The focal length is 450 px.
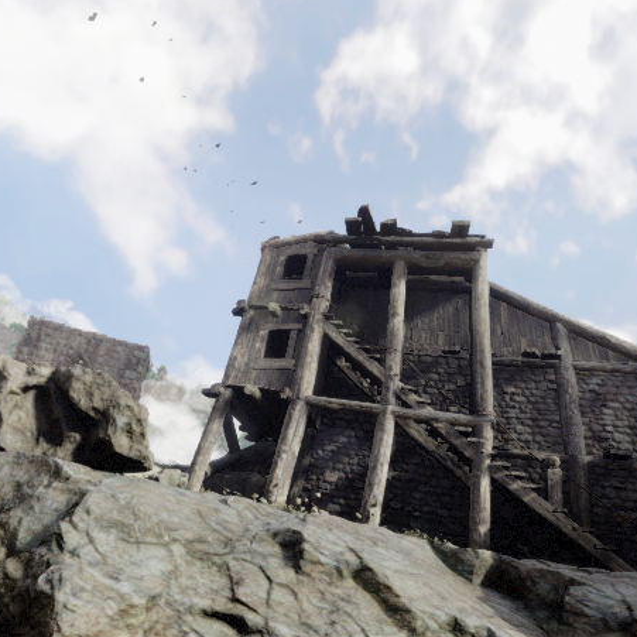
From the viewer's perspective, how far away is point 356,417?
540 inches

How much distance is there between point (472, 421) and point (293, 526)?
5917 millimetres

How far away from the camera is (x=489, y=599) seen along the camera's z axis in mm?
6921

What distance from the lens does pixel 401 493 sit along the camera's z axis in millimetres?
12270

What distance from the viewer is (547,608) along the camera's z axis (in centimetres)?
717

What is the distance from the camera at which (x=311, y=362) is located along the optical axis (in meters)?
12.5

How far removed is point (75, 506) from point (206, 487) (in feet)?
21.9

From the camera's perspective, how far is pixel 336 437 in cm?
1345

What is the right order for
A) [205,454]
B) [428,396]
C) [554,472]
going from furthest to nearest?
1. [428,396]
2. [205,454]
3. [554,472]

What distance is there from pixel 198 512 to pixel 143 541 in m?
1.30

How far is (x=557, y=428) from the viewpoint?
12697mm

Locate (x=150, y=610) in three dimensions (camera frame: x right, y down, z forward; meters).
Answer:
(-1.88, 3.27, 4.63)

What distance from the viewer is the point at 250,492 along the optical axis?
1211cm

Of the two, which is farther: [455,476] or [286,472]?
[455,476]

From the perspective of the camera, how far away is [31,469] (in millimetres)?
6495

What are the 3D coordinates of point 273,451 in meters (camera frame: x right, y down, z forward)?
(-1.44, 4.23, 13.81)

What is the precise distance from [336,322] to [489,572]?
24.0 ft

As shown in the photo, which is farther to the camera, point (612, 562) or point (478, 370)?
point (478, 370)

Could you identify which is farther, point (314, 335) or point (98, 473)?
point (314, 335)

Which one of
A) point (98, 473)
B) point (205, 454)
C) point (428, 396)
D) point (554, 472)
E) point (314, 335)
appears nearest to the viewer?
point (98, 473)

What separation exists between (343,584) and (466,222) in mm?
10166

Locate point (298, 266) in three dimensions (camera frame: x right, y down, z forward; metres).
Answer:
(-0.73, -1.74, 16.17)

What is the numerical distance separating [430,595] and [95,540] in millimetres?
4498
